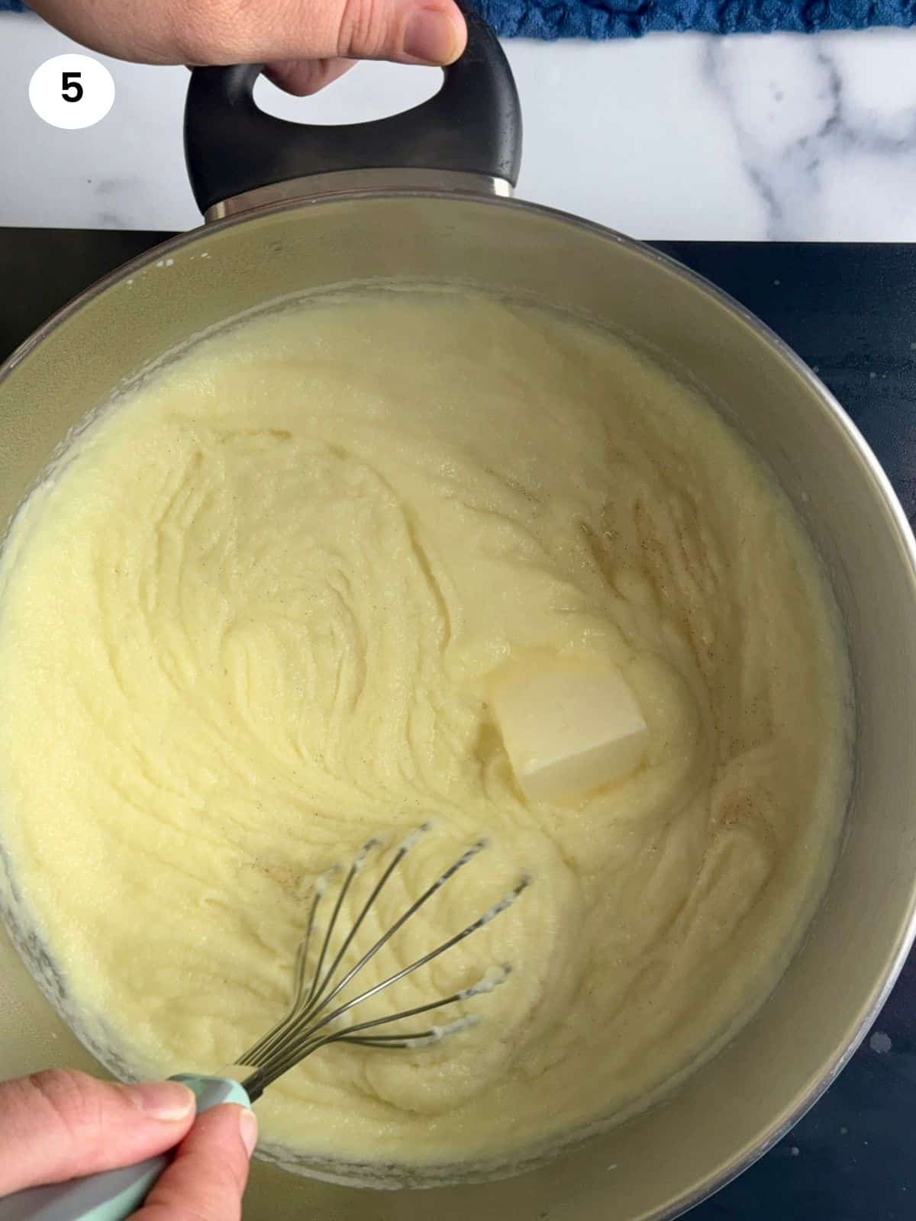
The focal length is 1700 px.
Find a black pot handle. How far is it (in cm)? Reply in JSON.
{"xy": [378, 144], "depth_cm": 46.9}
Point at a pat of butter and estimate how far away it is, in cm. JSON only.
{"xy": [568, 728], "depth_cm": 51.3}
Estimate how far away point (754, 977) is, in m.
0.51
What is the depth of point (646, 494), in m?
0.54
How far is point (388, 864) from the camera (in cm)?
52.5
